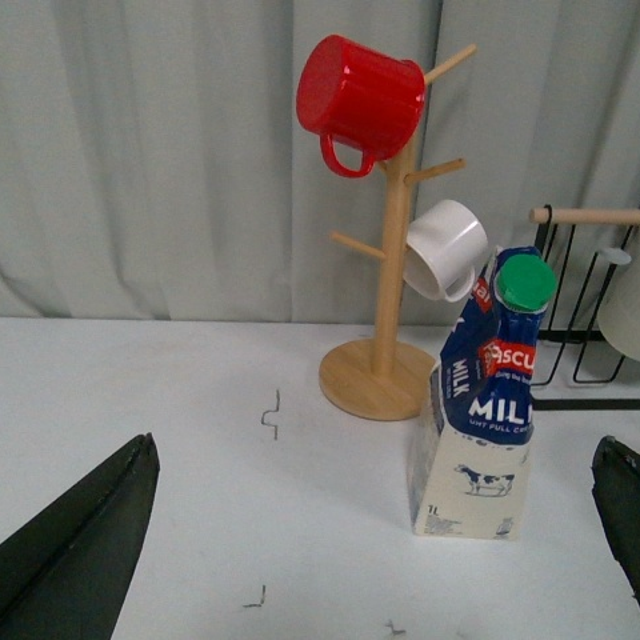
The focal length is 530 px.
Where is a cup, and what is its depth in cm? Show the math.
Location: (360, 96)
Endpoints: (333, 171), (377, 50)
Size in pixels = √((377 − 333)² + (171 − 50)²) = 129 px
Real size ≈ 8.5 cm
Distance = focal length × real size / size in pixels = 530 × 8.5 / 129 = 34.9 cm
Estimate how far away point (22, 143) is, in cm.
49.3
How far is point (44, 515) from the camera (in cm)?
7.6
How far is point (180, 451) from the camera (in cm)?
45.8
